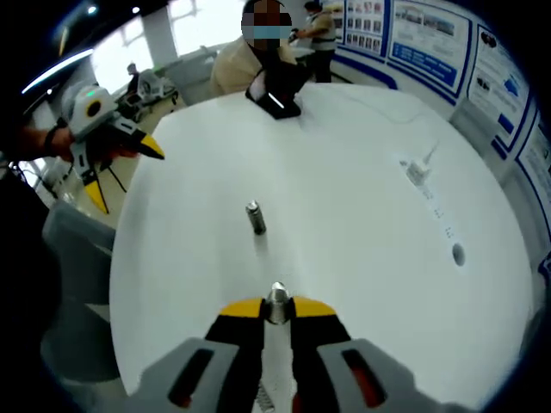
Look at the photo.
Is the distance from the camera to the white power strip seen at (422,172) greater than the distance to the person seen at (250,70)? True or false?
false
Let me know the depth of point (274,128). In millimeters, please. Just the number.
366
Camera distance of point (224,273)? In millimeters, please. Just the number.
207
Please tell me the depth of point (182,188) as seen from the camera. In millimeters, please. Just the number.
288
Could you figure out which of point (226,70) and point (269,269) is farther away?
point (226,70)
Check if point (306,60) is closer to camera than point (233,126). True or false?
false
